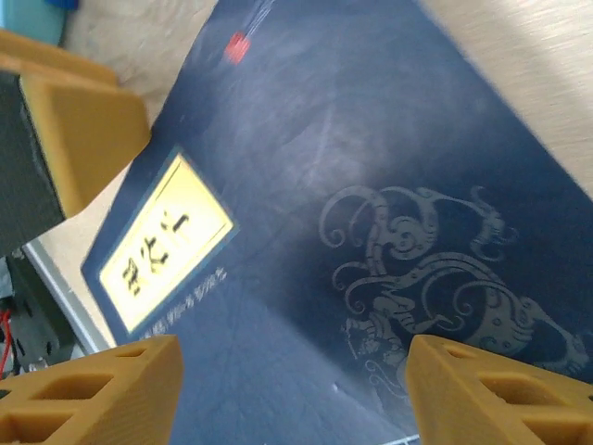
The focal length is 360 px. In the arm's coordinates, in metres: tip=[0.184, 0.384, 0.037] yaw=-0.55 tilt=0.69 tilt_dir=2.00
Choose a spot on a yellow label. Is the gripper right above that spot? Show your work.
Yellow label: at (167, 243)
Going straight down, the gripper lands at: (336, 335)
Error right in the image ≈ -0.077 m
Error up in the image ≈ 0.022 m
Image right, in the arm's axes = (cos(yaw), sin(yaw)) = (cos(-0.55), sin(-0.55)) = (0.853, -0.523)
Image up, in the arm's axes = (-sin(yaw), cos(yaw)) = (0.523, 0.853)
Move = error right × image right + error up × image up = -0.077 × (0.853, -0.523) + 0.022 × (0.523, 0.853) = (-0.054, 0.059) m
New position = tip + move = (0.184, 0.384) + (-0.054, 0.059) = (0.130, 0.443) m
Distance to move = √((-0.054)² + 0.059²) = 0.080 m
Lined up (within 0.02 m)? 0.080 ≥ 0.02, so no
